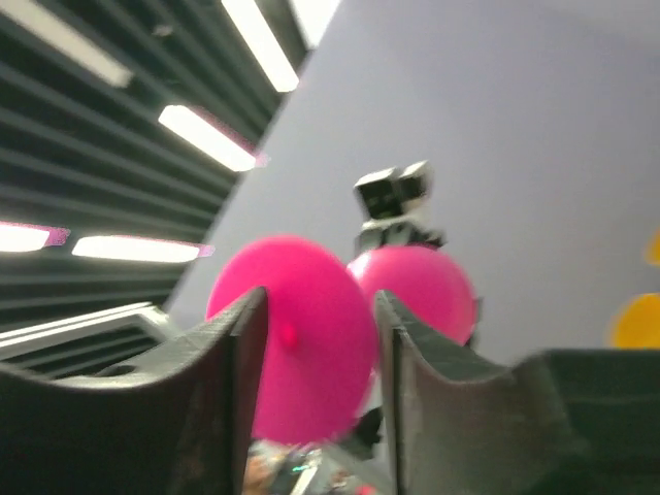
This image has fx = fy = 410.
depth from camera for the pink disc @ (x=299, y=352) 5.7in.
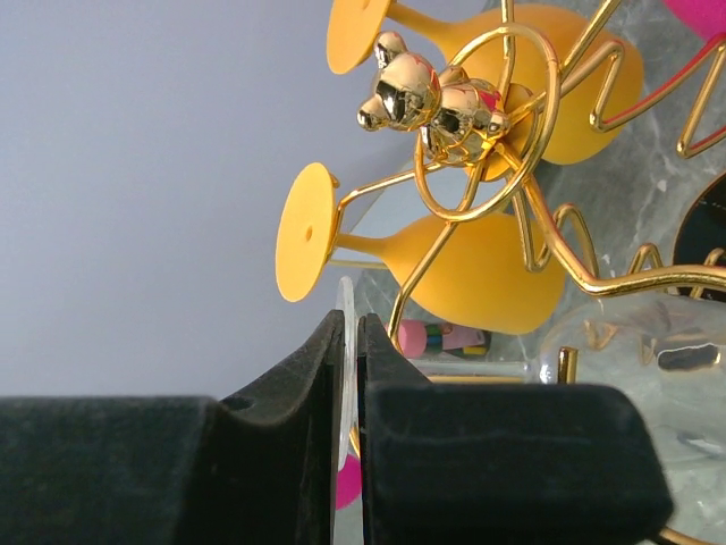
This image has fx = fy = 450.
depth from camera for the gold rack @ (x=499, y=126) 5.6in.
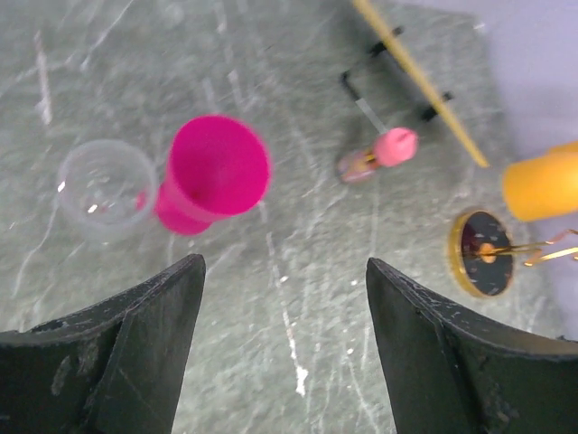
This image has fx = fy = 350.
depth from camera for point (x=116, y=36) 16.6in.
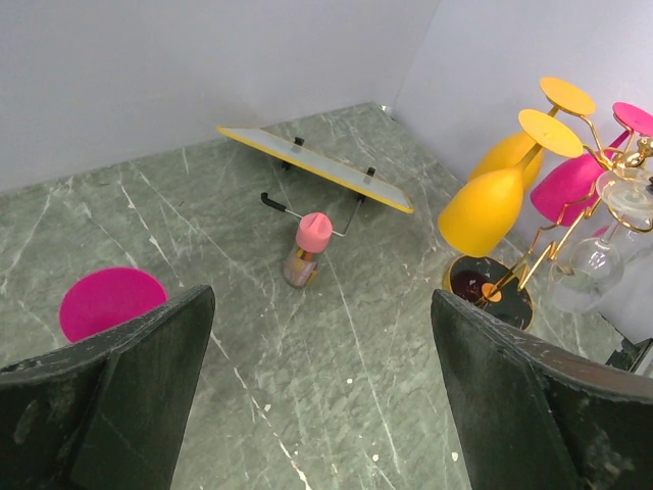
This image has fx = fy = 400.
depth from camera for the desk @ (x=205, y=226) 23.9in.
